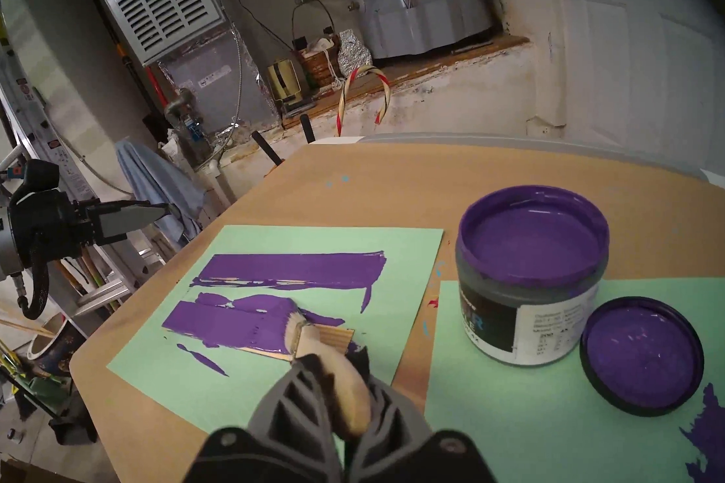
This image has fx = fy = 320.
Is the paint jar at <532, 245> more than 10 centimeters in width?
no

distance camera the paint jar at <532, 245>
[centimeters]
~15.0 centimeters

